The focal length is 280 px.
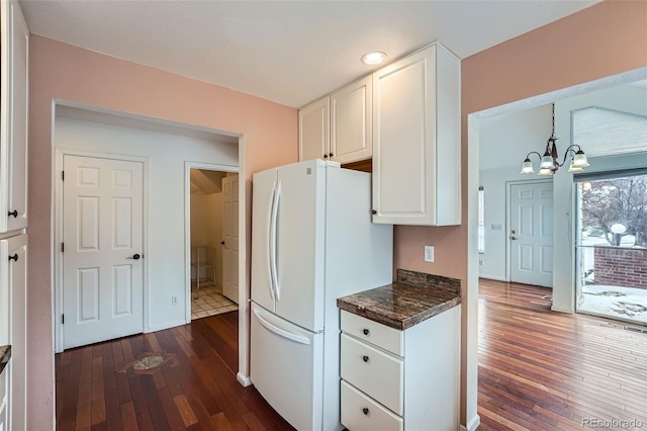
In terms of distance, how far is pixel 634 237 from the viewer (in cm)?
381

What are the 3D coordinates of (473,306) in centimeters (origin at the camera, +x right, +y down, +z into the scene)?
(99, 60, 185)

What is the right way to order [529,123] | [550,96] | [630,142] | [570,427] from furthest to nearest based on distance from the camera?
[529,123], [630,142], [570,427], [550,96]

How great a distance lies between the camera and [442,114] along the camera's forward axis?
1685 mm

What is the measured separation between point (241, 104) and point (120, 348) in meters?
2.83

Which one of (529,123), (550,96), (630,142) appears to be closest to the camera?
(550,96)

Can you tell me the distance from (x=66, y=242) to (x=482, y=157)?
693 centimetres

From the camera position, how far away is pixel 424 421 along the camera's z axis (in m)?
1.57

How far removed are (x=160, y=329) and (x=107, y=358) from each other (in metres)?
0.71

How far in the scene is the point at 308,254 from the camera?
5.76 ft

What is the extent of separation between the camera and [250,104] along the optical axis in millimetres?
2389

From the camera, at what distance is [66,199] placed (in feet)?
9.69

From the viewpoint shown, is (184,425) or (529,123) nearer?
(184,425)

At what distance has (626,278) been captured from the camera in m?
3.92

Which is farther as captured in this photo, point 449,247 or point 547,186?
point 547,186

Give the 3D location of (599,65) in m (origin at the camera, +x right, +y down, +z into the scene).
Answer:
(1.34, -0.73, 1.37)

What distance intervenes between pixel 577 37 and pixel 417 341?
1769 millimetres

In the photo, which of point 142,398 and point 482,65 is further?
point 142,398

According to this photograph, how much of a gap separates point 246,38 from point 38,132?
1274 millimetres

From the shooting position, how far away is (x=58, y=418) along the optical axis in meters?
1.94

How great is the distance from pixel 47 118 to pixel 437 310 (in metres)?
2.51

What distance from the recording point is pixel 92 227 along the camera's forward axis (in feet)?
10.2

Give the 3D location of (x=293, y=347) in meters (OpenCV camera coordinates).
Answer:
(-0.19, 0.86, 1.83)
